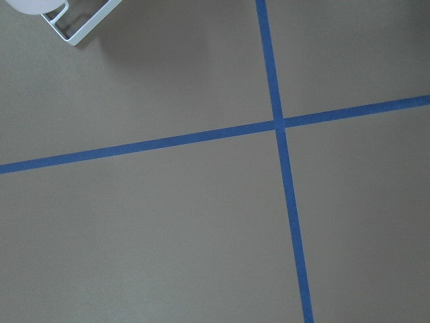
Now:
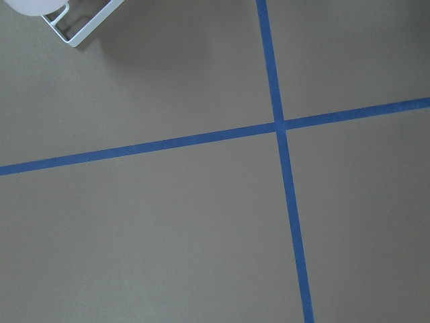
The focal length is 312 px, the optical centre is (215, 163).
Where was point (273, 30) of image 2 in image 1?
[272, 28]
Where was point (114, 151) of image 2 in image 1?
[114, 150]
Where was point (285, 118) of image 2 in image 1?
[284, 116]
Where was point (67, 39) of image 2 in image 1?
[67, 37]
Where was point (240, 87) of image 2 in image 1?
[240, 86]
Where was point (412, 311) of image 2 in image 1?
[410, 308]
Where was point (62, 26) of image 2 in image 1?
[61, 25]
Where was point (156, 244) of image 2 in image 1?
[156, 242]
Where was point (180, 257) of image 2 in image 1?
[180, 255]
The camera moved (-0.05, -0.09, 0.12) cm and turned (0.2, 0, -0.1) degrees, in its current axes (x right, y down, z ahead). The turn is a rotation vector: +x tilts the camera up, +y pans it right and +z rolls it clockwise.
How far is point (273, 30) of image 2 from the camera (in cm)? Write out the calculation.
Same point in image 1: (272, 28)
Lens distortion: small
With the camera's turn undone = (272, 28) rotated by (-0.2, 0, 0.1) degrees = (272, 29)
Disparity in x = 272 - 273 = -1 px, too small to triangulate
Depth by eye ≈ 32.1 cm
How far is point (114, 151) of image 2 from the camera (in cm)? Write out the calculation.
Same point in image 1: (114, 150)
Lens distortion: small
With the camera's turn undone = (114, 150) rotated by (-0.2, 0, 0.1) degrees = (114, 151)
Disparity in x = 114 - 114 = 0 px, too small to triangulate
Depth by eye ≈ 34.0 cm
